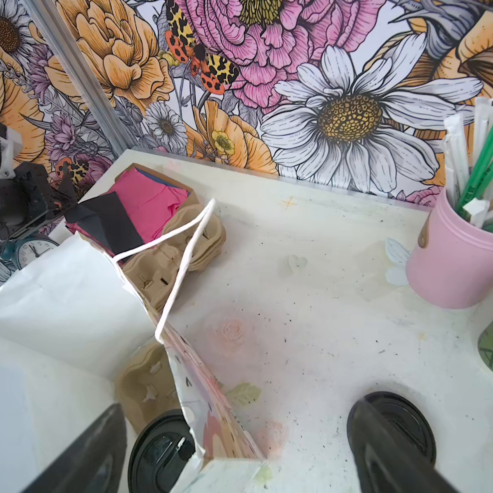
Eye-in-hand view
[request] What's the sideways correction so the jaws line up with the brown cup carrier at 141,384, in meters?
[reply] 0.134 m left.
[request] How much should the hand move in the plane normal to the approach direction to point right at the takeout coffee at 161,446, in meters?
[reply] Go 0.068 m left and 0.167 m down.
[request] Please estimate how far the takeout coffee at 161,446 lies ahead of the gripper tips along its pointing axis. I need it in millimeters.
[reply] I'd say 93 mm.
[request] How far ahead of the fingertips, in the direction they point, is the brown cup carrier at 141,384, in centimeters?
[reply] Roughly 21.8 cm ahead of the tips.
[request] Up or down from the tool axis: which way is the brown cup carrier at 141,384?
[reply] Move down.
